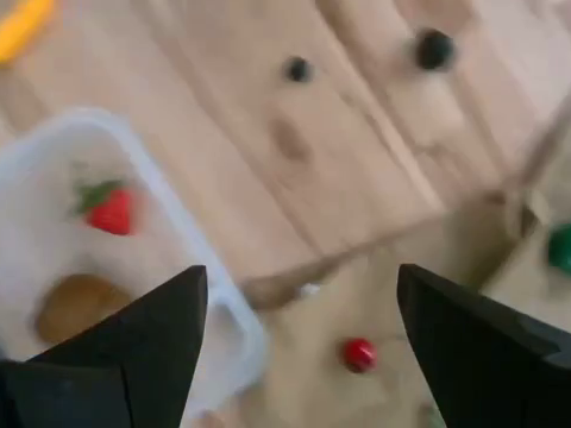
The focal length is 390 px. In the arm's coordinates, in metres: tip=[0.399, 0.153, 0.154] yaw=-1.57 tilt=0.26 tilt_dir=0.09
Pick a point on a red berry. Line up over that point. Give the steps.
Red berry: pixel (358, 352)
Spot straight below the gripper: (291, 217)
Gap right in the image: about 0.046 m
Gap up in the image: about -0.092 m
Image right, in the arm's axes = (cos(yaw), sin(yaw)) = (cos(-1.57), sin(-1.57)) = (0.001, -1.000)
Image up, in the arm's axes = (-sin(yaw), cos(yaw)) = (1.000, 0.001)
Move = gap right * image right + gap up * image up = 0.046 * (0.001, -1.000) + (-0.092) * (1.000, 0.001) = (-0.092, -0.046) m
Goal = tip + move = (0.399, 0.153) + (-0.092, -0.046) = (0.307, 0.107) m
Distance to move = sqrt((-0.092)^2 + (-0.046)^2) = 0.103 m
Lined up to begin with (within 0.02 m)? 0.103 >= 0.02, so no
